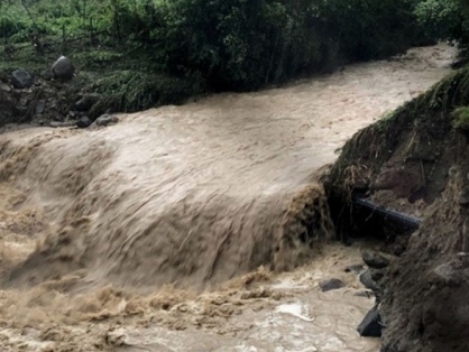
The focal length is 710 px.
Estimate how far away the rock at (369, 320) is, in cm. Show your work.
Endpoints: (375, 305), (375, 337)
Physical size ≈ 27.0 cm
Size in the image = 337 − 305 = 32 px
Depth = focal length × physical size / size in the image = 710 × 27.0 / 32 = 599.1 cm
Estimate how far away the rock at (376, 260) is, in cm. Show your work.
Endpoints: (361, 256), (390, 261)
Physical size ≈ 30.7 cm
Size in the image = √((390 − 361)² + (261 − 256)²) = 29 px
Depth = focal length × physical size / size in the image = 710 × 30.7 / 29 = 751.6 cm
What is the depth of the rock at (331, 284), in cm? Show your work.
Endpoints: (318, 287), (343, 281)
Physical size ≈ 25.8 cm
Size in the image = √((343 − 318)² + (287 − 281)²) = 26 px
Depth = focal length × physical size / size in the image = 710 × 25.8 / 26 = 704.5 cm
